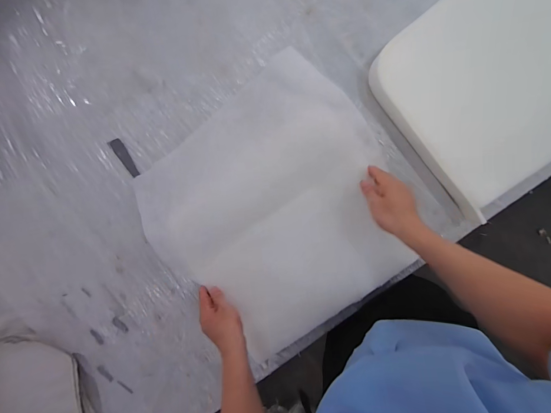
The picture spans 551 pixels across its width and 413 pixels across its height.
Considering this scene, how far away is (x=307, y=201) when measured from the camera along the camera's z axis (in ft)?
1.949

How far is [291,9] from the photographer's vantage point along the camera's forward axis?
61.5 cm

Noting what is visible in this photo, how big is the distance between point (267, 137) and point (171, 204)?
26.2 cm

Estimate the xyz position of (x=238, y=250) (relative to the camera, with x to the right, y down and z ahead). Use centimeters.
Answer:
(-8.0, 9.7, 62.4)

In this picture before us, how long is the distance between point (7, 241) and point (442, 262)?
994 millimetres

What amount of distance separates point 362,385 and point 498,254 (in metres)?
1.189

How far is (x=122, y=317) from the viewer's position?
0.742 m

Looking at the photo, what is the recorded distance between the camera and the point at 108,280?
0.730m

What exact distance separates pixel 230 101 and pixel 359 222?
1.324 ft

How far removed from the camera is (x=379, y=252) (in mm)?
592

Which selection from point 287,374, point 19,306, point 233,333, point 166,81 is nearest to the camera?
point 233,333

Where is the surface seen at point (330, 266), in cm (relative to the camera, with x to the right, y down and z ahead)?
(12.4, 13.2, 61.1)

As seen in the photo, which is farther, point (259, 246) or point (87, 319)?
point (87, 319)

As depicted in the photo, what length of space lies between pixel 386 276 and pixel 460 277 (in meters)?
0.203

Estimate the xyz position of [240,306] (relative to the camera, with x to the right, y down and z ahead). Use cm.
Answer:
(-8.0, 23.1, 65.0)

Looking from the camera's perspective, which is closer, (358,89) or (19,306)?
(358,89)

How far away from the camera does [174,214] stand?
24.39 inches

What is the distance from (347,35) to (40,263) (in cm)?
94.9

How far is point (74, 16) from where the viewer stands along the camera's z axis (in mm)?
641

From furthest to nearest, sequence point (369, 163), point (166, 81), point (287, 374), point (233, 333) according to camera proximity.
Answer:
1. point (287, 374)
2. point (166, 81)
3. point (369, 163)
4. point (233, 333)

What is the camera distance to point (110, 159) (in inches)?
27.04

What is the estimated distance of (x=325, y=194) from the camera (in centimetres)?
59.0

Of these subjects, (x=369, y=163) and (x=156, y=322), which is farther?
(x=156, y=322)
